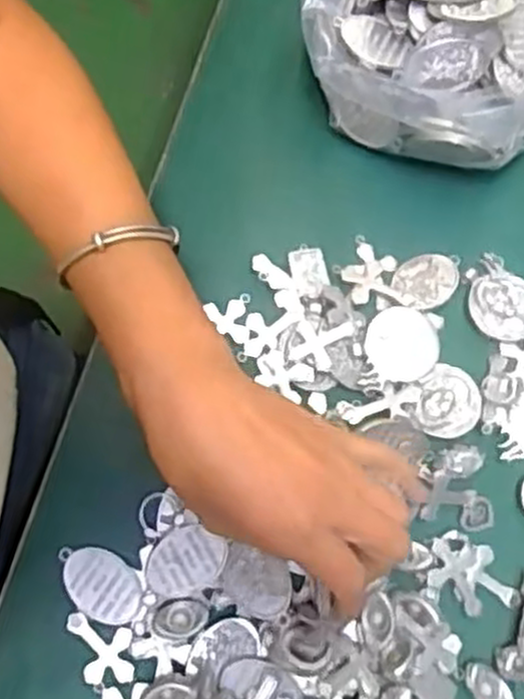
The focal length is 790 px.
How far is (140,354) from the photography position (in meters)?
0.336

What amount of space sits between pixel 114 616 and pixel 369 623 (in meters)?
0.121

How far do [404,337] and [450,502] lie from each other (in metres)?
0.085

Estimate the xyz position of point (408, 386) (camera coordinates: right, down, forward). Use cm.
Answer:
(7.4, 1.8, 42.3)

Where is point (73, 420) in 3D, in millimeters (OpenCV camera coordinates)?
(-99, 36, 408)

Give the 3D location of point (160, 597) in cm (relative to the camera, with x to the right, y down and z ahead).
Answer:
(-5.0, 11.7, 38.9)

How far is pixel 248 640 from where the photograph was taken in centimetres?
39.3

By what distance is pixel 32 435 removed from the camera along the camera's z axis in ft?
1.692

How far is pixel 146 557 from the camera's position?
397 mm

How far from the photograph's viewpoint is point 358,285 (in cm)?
43.5

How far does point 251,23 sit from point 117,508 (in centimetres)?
29.5

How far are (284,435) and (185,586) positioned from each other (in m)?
0.106

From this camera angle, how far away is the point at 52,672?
384 millimetres

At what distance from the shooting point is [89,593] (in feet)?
1.282

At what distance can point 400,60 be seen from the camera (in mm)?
406

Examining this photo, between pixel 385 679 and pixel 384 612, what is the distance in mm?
28

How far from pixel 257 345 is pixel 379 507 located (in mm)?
120

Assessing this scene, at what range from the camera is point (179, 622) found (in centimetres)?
39.0
